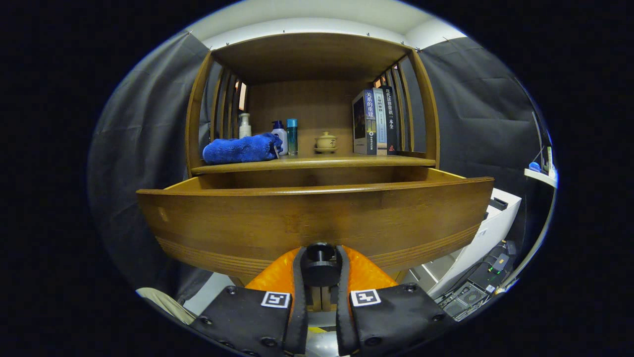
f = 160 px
(1) Which of the small lidded cup @ (326,141) and the spot at pixel (282,194) is at the front, depth-wise?
Solution: The spot at pixel (282,194)
(2) Which of the cabinet @ (312,99) and the blue towel @ (241,149) is at the front, depth-wise?
Solution: The blue towel
(3) Which of the spot at pixel (208,159) and the drawer @ (317,218) is at the front, depth-wise?
Solution: The drawer @ (317,218)
(4) Which of the spot at pixel (423,195) and the spot at pixel (296,89) is at the front, depth-wise?
Solution: The spot at pixel (423,195)
(5) Which of the spot at pixel (236,165) and the spot at pixel (187,204) is at the front, depth-wise?
Solution: The spot at pixel (187,204)
(6) What's the camera depth reading for the spot at pixel (446,127)?
Solution: 85.1cm
